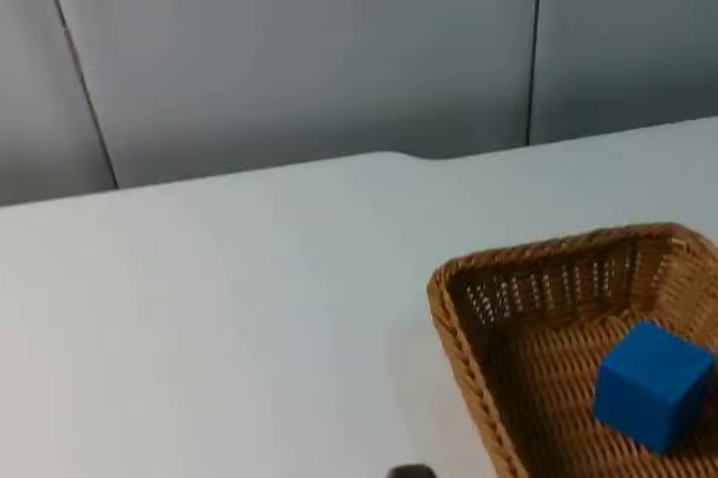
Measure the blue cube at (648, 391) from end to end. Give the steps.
True size ≈ 7.0 cm
Edges: (624, 437), (679, 337)
Size in the image = √((679 − 624)² + (437 − 337)²) = 114 px
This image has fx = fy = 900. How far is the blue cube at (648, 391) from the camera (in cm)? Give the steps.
Depth = focal length × true size / size in the image = 900 × 7.0 / 114 = 55.3 cm
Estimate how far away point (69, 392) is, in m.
0.63
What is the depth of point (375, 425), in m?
0.59
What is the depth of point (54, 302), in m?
0.70
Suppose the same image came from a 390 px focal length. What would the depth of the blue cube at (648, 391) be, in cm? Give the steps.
Depth = focal length × true size / size in the image = 390 × 7.0 / 114 = 23.9 cm
